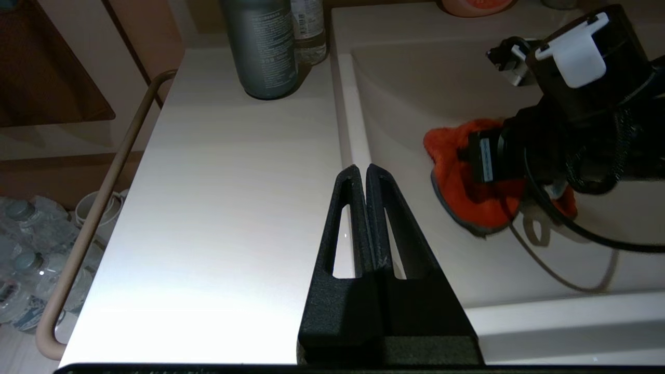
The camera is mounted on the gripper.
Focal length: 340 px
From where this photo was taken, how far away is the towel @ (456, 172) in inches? 13.3
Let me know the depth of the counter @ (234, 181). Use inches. 13.8
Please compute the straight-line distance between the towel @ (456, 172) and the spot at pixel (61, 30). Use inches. 22.8
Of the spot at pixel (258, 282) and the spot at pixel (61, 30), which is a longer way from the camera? spot at pixel (61, 30)
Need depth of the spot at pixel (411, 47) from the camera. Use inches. 16.3
